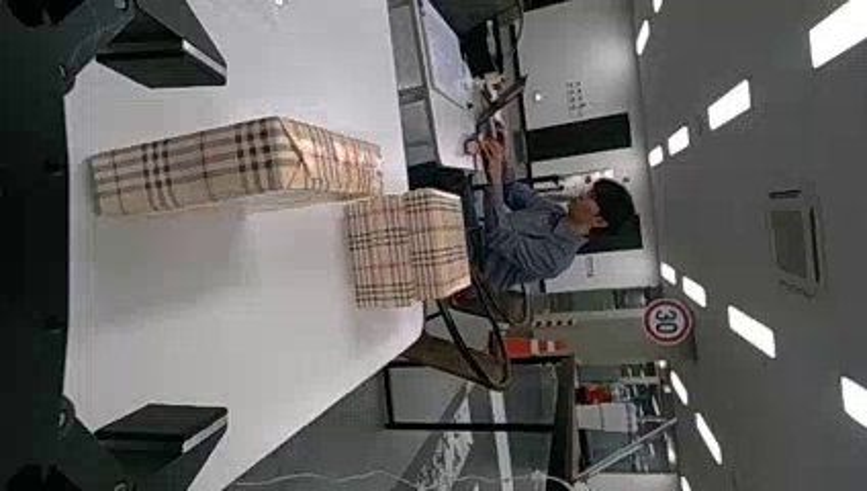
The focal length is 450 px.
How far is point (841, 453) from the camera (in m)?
3.368
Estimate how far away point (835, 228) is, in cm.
303.7
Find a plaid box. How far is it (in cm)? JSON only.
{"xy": [407, 240], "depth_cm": 41.6}
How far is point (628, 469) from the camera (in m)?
10.316
